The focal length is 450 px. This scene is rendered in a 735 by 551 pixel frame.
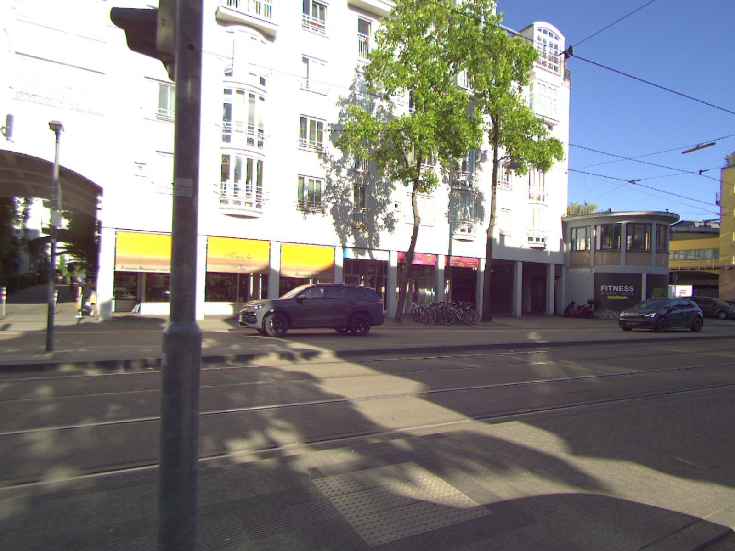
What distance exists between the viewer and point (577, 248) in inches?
1216

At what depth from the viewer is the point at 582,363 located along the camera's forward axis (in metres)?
9.91

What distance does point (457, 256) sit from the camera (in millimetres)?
26792

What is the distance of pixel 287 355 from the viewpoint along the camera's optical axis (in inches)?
384

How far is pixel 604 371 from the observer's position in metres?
9.08

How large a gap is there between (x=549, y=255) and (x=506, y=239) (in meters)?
4.40

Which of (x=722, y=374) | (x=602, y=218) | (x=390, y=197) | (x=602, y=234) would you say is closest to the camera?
(x=722, y=374)

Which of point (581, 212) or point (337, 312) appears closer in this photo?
point (337, 312)

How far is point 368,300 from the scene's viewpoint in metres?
15.1

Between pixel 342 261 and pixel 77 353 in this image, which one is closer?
pixel 77 353

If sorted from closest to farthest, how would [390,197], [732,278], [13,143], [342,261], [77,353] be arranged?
[77,353], [13,143], [390,197], [342,261], [732,278]

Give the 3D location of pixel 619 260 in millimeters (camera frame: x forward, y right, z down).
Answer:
(28995, 16038, -950)

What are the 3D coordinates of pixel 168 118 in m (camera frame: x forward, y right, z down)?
(1.84, -0.81, -0.62)

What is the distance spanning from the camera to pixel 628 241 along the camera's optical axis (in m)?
28.8

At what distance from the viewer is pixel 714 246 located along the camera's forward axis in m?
55.6

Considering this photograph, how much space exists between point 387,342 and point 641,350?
23.7 feet

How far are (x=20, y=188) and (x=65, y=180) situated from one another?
7231 mm

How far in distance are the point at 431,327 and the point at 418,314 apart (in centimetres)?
316

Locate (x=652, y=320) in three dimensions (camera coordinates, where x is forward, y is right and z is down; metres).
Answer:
(20.58, 12.88, 1.96)

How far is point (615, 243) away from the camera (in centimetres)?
2921

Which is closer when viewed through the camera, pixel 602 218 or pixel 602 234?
pixel 602 218

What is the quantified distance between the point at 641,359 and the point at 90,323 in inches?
666

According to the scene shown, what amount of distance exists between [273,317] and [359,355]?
4.58m
